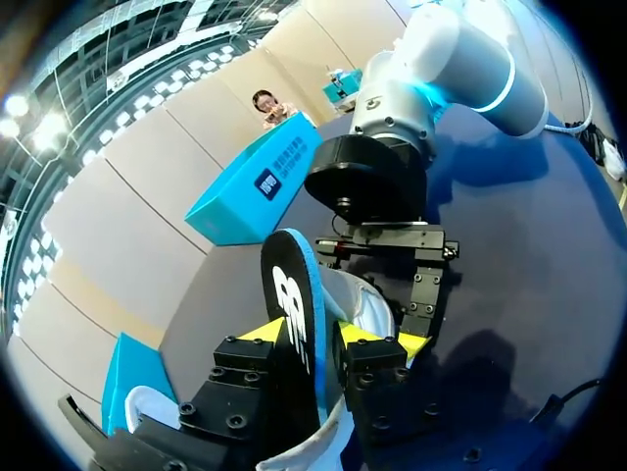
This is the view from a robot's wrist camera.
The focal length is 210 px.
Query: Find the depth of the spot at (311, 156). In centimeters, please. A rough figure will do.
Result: 53cm, roughly.
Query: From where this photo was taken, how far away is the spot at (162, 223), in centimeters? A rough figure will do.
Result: Its depth is about 140cm.
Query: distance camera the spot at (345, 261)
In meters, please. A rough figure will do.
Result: Somewhere near 0.26m.
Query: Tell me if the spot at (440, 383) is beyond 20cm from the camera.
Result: no
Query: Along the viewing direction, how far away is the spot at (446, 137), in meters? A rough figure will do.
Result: It's 0.29m away.
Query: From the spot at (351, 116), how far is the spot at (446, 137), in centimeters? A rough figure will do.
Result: Straight line: 51cm.
